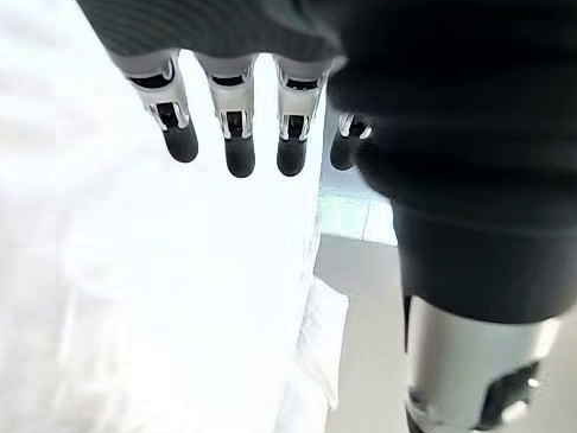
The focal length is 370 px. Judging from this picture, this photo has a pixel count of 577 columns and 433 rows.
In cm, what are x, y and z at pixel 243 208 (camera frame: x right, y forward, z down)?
(-7.0, 58.0, -1.3)

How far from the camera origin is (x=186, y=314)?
442 mm

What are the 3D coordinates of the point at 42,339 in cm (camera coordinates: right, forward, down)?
(-18.8, 27.8, 9.5)

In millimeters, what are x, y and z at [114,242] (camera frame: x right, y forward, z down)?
(-142, 302, 22)

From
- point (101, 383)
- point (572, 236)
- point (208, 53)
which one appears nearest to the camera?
point (572, 236)

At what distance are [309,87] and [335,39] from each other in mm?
49

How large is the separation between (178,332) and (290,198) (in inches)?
20.96

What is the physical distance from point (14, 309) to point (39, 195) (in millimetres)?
84

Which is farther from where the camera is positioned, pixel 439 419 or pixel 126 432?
pixel 126 432

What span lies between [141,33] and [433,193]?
68mm

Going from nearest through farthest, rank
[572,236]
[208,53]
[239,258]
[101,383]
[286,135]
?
[572,236], [208,53], [286,135], [101,383], [239,258]

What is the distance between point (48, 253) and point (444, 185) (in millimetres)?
278

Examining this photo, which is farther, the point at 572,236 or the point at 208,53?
the point at 208,53

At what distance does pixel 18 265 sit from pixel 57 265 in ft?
0.078

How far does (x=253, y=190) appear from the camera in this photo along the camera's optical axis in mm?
606

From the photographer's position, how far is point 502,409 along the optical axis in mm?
95

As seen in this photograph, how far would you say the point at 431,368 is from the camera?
0.098m

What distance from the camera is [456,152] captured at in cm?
6.3

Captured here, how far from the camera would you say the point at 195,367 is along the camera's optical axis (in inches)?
18.99

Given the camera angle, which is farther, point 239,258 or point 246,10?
point 239,258

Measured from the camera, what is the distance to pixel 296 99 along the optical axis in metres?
0.134

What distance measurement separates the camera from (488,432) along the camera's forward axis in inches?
4.03

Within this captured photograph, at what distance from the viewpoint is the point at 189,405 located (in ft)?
1.559
